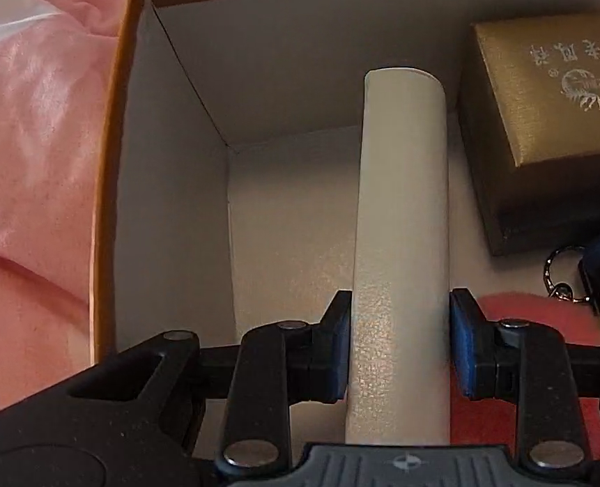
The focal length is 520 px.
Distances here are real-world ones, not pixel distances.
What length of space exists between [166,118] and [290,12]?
0.056m

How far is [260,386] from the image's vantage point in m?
0.084

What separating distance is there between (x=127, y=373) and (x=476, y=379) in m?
0.067

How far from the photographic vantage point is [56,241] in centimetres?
20.6

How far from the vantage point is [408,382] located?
128 millimetres

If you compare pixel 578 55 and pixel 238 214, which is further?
pixel 238 214

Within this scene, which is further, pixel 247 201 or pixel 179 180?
pixel 247 201

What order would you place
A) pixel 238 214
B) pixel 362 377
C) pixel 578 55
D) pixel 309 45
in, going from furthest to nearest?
1. pixel 238 214
2. pixel 309 45
3. pixel 578 55
4. pixel 362 377

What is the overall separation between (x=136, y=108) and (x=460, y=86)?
0.131 meters

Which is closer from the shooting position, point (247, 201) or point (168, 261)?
point (168, 261)

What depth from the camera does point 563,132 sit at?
147mm

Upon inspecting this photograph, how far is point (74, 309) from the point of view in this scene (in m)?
0.216

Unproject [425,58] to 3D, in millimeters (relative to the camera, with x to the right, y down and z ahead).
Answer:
(48, -72, 189)

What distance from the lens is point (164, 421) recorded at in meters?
0.075

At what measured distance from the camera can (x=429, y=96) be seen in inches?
6.16

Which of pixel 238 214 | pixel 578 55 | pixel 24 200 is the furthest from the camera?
pixel 238 214

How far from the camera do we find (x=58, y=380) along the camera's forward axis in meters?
0.195

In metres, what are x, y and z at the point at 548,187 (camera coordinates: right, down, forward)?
(0.085, -0.019, 0.165)

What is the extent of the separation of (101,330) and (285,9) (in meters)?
0.115

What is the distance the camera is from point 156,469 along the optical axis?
6.2 cm

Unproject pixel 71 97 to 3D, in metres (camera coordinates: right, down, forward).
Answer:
(-0.105, -0.061, 0.211)

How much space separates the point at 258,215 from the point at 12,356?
126 mm

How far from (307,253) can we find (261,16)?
101mm
